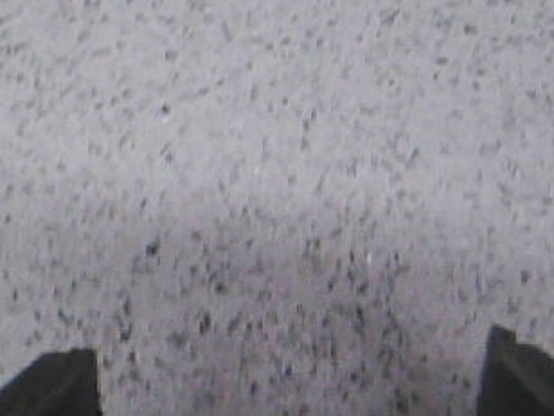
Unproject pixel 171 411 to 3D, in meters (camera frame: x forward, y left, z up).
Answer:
(0.179, 0.021, -0.041)

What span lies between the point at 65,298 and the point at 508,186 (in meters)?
0.10

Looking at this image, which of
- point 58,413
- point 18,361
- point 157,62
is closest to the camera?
point 58,413

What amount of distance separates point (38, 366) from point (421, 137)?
0.12m

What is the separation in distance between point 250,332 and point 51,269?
4.4cm

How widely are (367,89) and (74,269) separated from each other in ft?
0.25

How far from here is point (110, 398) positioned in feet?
0.59

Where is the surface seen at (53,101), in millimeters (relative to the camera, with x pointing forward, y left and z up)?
(198, 50, 24)

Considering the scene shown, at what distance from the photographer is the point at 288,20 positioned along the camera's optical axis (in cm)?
20.6

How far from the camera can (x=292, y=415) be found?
0.589 ft

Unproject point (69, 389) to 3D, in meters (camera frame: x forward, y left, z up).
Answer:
(0.104, 0.024, -0.021)

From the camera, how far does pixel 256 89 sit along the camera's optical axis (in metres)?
0.20

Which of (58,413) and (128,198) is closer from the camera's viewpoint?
(58,413)

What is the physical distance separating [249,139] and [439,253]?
4.9 centimetres

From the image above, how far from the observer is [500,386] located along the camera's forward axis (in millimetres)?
109

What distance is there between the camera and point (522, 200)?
196 millimetres

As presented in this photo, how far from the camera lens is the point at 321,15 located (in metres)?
0.21

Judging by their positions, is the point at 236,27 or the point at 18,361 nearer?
the point at 18,361

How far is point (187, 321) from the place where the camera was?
184 mm

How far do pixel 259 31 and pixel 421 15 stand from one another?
39 millimetres

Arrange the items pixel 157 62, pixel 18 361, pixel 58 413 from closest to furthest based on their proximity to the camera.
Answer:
pixel 58 413
pixel 18 361
pixel 157 62

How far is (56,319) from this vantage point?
0.601 feet

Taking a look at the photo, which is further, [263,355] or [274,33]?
[274,33]
